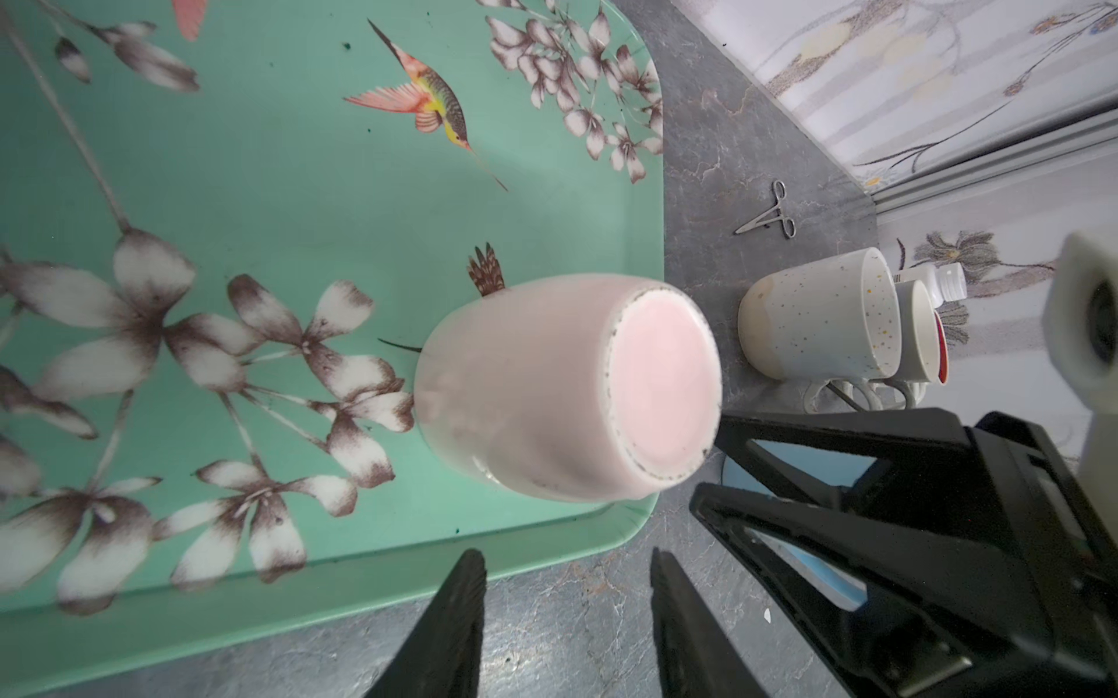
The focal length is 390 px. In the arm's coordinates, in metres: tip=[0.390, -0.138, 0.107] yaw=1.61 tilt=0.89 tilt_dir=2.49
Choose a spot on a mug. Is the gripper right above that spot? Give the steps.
Mug: pixel (568, 376)
Where the gripper would land: (434, 506)
Offset right in the image: about -0.001 m
Offset up in the image: about 0.044 m
Image right, in the arm's axes = (cos(yaw), sin(yaw)) = (cos(1.61), sin(1.61)) = (-0.039, 0.999)
Image up, in the arm's axes = (-sin(yaw), cos(yaw)) = (-0.999, -0.039)
Move = offset right * image right + offset up * image up = -0.001 * (-0.039, 0.999) + 0.044 * (-0.999, -0.039) = (-0.044, -0.003) m
New position = tip + move = (0.390, -0.138) + (-0.044, -0.003) = (0.346, -0.141) m
Length of the move = sqrt((-0.044)^2 + (-0.003)^2) = 0.044 m
Lined up (within 0.02 m)? 0.044 >= 0.02, so no
